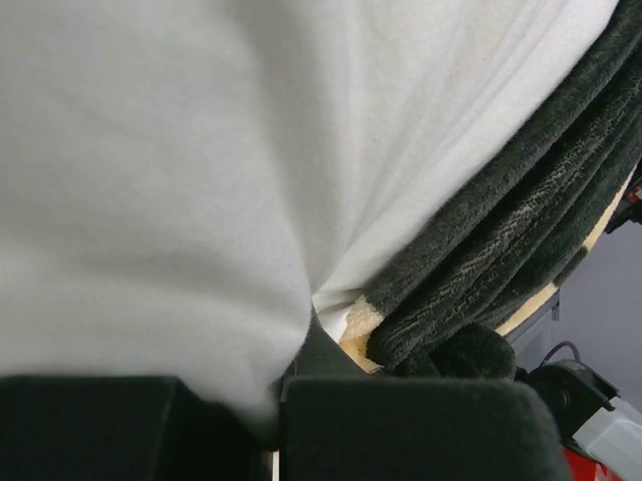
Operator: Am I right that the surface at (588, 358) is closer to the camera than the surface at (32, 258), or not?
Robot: No.
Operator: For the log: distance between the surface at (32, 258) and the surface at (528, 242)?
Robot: Around 150 mm.
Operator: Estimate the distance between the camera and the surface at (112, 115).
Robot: 72 mm.
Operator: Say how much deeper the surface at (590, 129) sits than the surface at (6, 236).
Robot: Just about 81 mm.
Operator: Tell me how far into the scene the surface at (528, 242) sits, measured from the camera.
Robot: Somewhere near 157 mm.
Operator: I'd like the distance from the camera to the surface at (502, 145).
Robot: That's 137 mm.
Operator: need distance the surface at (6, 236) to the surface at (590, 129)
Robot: About 168 mm apart.
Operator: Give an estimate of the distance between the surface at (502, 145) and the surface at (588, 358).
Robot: 775 mm
